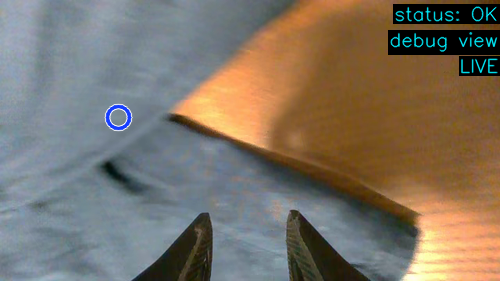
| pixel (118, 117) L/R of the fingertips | Left. |
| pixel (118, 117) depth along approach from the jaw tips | 92 mm. |
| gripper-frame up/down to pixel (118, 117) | 13 mm up. |
